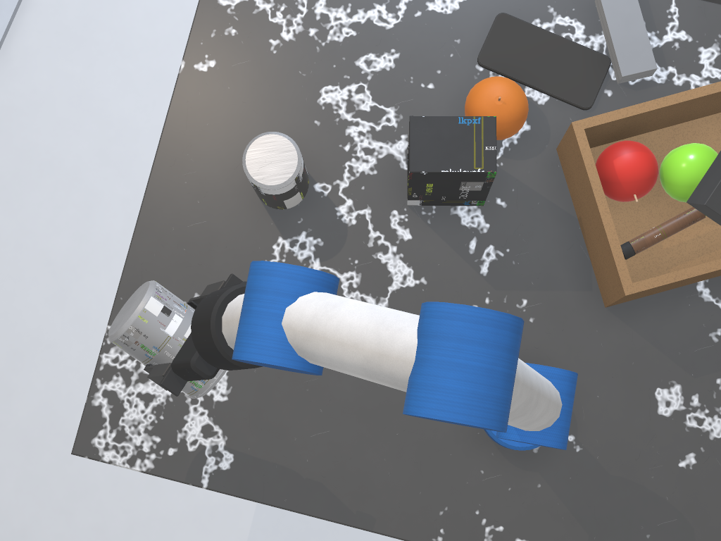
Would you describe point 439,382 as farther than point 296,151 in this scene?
No

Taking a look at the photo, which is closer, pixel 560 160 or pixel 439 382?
pixel 439 382

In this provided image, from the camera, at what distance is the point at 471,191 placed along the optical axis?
1295mm

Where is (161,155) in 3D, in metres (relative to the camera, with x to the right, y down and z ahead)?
(-0.242, -0.140, 1.395)

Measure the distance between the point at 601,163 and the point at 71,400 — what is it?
46.26 inches

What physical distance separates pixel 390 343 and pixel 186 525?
4.466ft

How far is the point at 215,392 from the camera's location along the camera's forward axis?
4.438 ft

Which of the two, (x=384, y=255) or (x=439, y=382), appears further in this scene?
(x=384, y=255)

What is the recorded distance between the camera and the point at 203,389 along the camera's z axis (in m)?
1.137

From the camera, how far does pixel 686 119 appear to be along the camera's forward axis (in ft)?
4.475

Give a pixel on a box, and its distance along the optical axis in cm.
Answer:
[450, 160], 120.2 cm

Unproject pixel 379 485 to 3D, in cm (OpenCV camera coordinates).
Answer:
(2.3, 25.0, 133.2)

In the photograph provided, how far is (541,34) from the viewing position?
139.5cm

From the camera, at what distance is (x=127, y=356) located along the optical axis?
4.467ft

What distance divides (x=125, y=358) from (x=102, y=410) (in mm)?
67

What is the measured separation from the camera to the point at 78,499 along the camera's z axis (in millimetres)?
2070

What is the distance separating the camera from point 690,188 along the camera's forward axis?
1.306 m

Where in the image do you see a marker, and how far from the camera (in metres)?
(661, 232), 1.316 metres

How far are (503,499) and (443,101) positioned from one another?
0.481m
